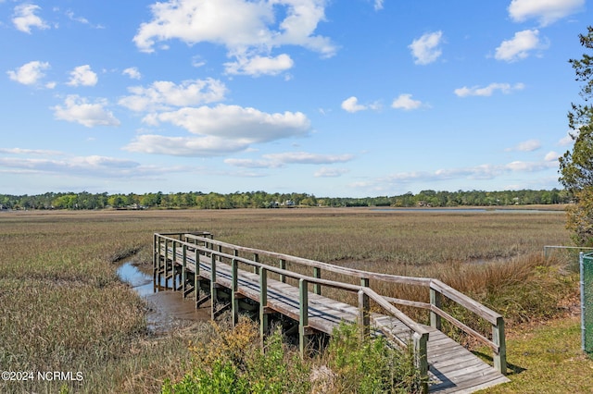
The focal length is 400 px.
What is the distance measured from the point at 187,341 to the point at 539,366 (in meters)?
6.03

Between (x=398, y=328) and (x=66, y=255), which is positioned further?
(x=66, y=255)

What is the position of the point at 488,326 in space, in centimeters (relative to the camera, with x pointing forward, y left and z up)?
(716, -346, -234)

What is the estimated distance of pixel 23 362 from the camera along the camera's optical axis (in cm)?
695

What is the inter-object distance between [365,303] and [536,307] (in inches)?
191

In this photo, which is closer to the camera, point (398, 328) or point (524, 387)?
point (524, 387)

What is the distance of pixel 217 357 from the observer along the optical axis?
4.73 m

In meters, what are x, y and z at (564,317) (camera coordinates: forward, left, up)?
(7.82, -5.28, -2.38)

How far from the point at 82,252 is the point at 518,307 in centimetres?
2040

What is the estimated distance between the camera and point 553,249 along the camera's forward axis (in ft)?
51.2

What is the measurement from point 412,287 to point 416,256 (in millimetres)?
10977

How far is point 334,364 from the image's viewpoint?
181 inches

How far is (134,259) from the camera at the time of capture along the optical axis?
832 inches

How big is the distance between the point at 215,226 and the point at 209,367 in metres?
36.0

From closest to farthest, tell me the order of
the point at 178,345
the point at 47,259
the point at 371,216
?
the point at 178,345 < the point at 47,259 < the point at 371,216

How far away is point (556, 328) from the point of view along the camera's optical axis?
7.06 meters

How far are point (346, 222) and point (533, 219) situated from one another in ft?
73.5

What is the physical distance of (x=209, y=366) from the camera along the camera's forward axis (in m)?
5.05

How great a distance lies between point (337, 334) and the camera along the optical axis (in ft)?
15.8

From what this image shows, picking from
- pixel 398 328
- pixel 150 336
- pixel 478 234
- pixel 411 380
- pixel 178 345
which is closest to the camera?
pixel 411 380

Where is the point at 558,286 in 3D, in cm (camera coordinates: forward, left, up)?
(934, -615, -210)

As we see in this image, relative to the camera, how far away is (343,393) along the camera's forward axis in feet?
13.2

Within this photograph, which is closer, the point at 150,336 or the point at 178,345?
the point at 178,345
